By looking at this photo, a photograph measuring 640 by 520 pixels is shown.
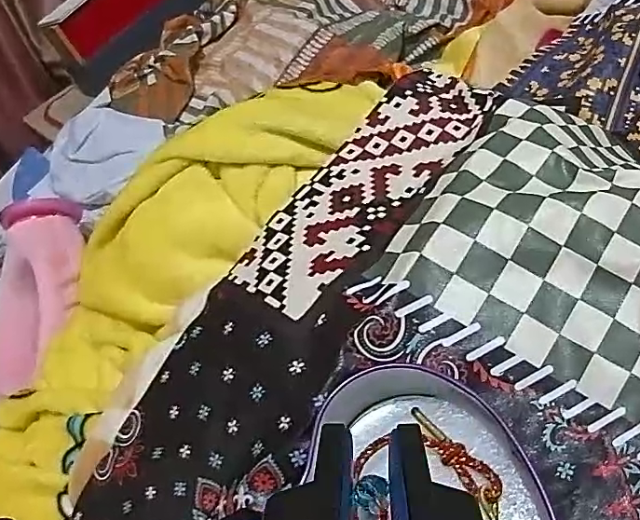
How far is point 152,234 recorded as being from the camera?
0.356m

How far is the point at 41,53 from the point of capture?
136.6 cm

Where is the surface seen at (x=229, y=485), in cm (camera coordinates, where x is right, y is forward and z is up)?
(-3.7, 21.3, -8.8)

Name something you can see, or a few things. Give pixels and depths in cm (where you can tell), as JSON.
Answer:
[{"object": "heaped yellow blanket", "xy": [211, 190], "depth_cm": 35.8}, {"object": "blue beads", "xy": [374, 493]}]

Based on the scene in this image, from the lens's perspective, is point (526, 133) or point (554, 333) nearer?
point (554, 333)

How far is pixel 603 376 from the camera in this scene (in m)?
0.178

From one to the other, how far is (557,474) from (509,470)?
3.0 cm

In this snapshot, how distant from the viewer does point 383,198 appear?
10.44 inches

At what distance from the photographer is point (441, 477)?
16.0 centimetres

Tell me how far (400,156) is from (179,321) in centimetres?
13.8

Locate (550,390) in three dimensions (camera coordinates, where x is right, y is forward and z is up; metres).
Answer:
(0.079, 0.184, -0.044)

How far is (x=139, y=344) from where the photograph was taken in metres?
0.338

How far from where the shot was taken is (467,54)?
462 millimetres

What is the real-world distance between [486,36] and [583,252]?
0.293 metres

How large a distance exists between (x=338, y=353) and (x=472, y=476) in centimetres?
7.2

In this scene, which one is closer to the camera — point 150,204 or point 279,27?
point 150,204

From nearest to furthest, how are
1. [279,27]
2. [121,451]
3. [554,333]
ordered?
[554,333], [121,451], [279,27]

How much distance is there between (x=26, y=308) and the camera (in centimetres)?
52.7
